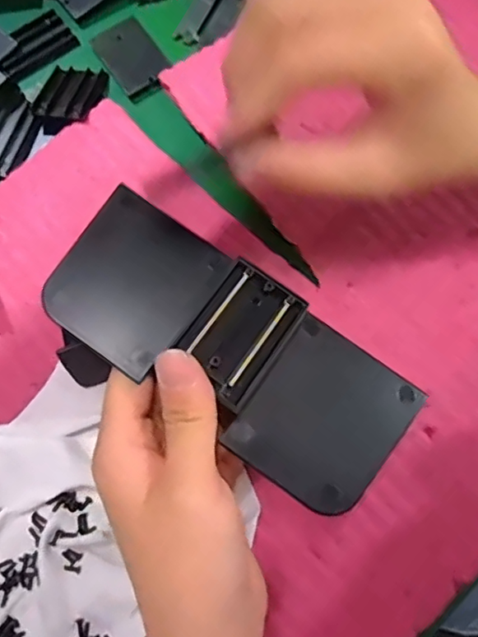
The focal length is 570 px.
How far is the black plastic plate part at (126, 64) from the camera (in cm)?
37.4
